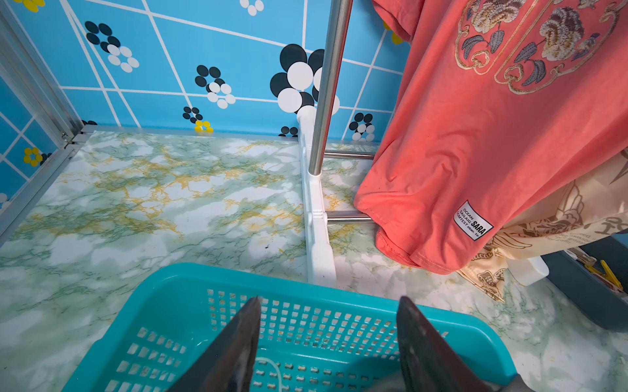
What distance separates the surface at <366, 307> from the camera, in centimeters? No need to be exact. Say it as you would aloud.
=> Twenty-one centimetres.
What distance separates the surface at <159, 28> from the camera, in centimeters? No need to be exact. Say it as you would aloud.
=> Thirty-seven centimetres.
What distance separates the surface at <372, 357> from the camera, in centimeters? No need to be exact. Say it as you would aloud.
=> Twenty-seven centimetres.
